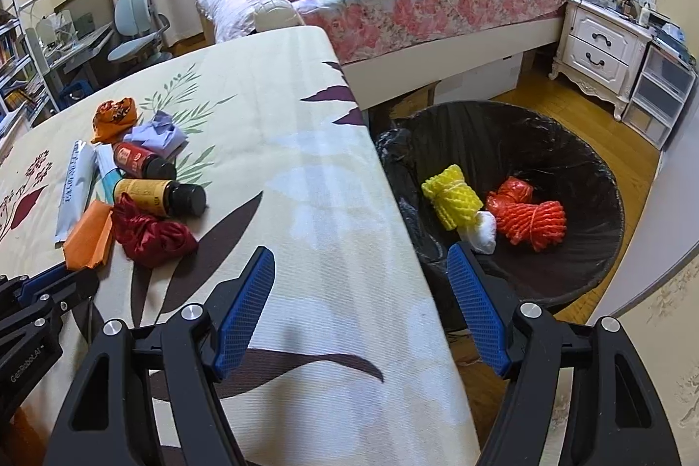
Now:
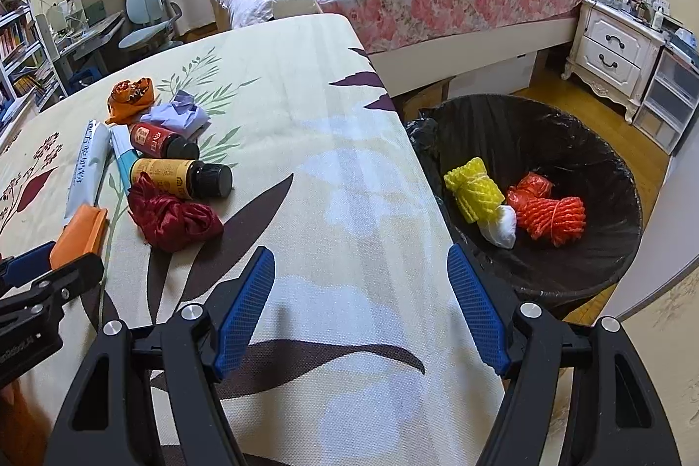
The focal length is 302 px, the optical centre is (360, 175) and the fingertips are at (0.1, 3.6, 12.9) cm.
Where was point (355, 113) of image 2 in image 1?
[324, 128]
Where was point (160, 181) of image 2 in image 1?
[140, 201]
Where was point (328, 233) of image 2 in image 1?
[293, 248]
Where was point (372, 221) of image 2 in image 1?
[334, 236]
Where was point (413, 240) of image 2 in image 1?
[374, 253]
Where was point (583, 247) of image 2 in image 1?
[564, 252]
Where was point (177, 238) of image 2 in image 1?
[156, 255]
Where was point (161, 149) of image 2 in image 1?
[141, 169]
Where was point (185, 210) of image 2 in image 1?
[161, 228]
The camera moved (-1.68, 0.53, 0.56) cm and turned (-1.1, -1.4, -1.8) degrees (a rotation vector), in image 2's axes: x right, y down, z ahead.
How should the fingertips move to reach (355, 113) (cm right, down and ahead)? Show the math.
Same point in image 1: (324, 128)
Lens distortion: small
Corrected for the turn = (324, 128) rotated by (1.1, 1.4, 1.8) degrees = (333, 121)
Shift in x = 333 - 355 = -22 px
Pixels from centre = 333 - 360 = -27 px
Depth = (focal length × move right - pixels from centre × move ahead) / shift = (302 × (-1.68) - (-27) × 0.56) / (-22) = (-507.36 - (-15.12)) / (-22) = -492.24 / (-22) = 22.4 cm
Right of the camera = (x - centre x) × depth / focal length = (355 - 360) × 22.4 / 302 = -0.4 cm
Down from the camera = (y - centre y) × depth / focal length = (113 - 175) × 22.4 / 302 = -4.6 cm
Offset = (right, down, depth) - fingertips = (-0.4, -4.6, 22.4) - (0.1, 3.6, 12.9) = (-0.5, -8.2, 9.5) cm
Would closing now pinch that exact spot? no
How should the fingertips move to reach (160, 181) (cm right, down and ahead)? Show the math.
Same point in image 1: (140, 201)
Lens distortion: too large to triangulate
Depth by eye ≈ 14.8 cm
Right of the camera ≈ -11.6 cm
Down from the camera ≈ 0.4 cm
Offset = (right, down, depth) - fingertips = (-11.6, 0.4, 14.8) - (0.1, 3.6, 12.9) = (-11.7, -3.2, 1.9) cm
Would closing now pinch that exact spot? no
